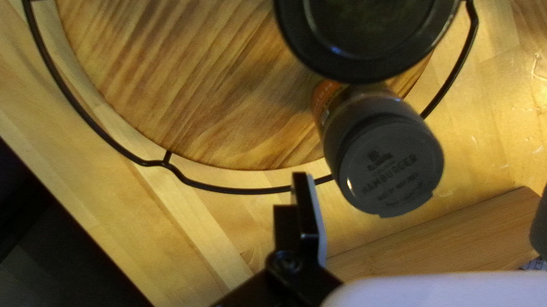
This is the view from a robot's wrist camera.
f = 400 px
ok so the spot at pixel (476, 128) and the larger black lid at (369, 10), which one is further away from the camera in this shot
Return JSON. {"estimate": "spot at pixel (476, 128)"}
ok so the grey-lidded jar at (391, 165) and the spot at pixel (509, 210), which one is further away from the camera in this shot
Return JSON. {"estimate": "spot at pixel (509, 210)"}
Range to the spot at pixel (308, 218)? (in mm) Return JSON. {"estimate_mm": 118}
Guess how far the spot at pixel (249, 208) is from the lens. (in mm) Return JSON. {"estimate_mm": 327}
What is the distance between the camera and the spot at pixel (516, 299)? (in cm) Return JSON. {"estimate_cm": 7.7}
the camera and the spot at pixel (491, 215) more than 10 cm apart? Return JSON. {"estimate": true}
